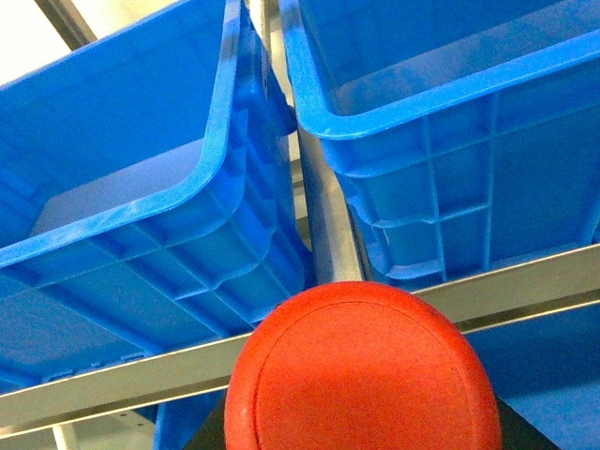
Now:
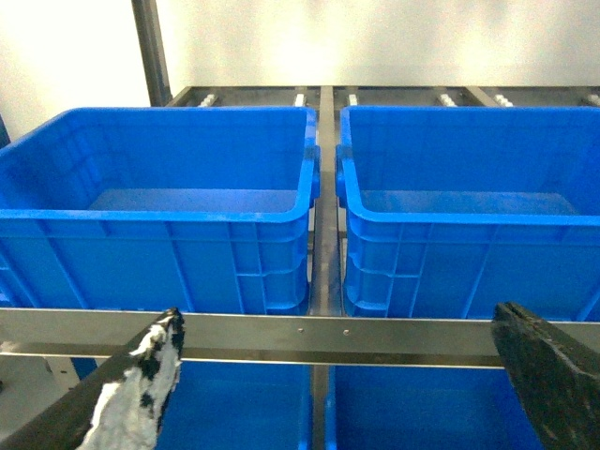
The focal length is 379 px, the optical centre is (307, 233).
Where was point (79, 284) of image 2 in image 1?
out of view
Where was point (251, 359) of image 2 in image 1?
hidden
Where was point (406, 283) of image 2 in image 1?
[465, 224]
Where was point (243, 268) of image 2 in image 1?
[181, 286]
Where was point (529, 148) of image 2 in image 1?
out of view
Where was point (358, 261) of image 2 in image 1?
[365, 212]
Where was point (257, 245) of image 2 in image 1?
[170, 252]
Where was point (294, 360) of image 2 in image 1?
hidden
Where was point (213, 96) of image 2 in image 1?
hidden
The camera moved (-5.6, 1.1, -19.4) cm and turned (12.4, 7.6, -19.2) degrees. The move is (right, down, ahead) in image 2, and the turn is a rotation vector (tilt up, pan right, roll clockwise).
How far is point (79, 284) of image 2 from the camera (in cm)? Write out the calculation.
In image 1: out of view, so can't triangulate
Depth: about 44.2 cm
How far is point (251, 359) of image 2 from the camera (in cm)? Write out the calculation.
In image 1: hidden, so can't triangulate
Depth: about 50.2 cm
